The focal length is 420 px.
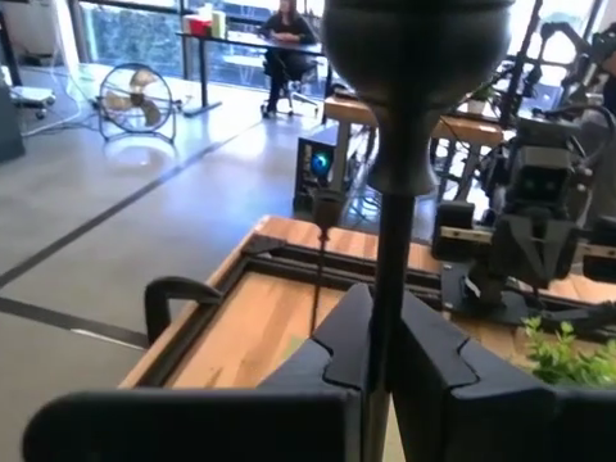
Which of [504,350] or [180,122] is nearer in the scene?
[504,350]

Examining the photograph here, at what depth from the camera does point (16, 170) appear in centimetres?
300.0

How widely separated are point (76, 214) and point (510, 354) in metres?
2.569

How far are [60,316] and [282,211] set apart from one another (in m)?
1.383

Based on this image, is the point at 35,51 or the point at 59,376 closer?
the point at 59,376

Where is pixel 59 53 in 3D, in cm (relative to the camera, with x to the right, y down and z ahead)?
(-252.7, -181.7, 443.5)

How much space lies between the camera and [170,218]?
2.572m

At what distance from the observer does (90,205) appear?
262.7cm

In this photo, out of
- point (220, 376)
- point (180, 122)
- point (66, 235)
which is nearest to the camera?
point (220, 376)

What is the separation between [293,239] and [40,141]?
3.536m

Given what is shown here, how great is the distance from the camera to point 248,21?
398.0 centimetres

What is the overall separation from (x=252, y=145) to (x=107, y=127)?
1.288 meters

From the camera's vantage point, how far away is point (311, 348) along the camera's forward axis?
0.071 metres

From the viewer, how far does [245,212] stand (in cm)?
270.2

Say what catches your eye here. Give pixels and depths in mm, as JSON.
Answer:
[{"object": "screwdriver", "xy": [415, 37], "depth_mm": 62}]

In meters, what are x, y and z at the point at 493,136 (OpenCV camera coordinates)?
(0.775, -0.394, 1.680)

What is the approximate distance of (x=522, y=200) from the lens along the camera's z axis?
1.291 ft

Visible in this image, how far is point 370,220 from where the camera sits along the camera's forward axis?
2.531 m
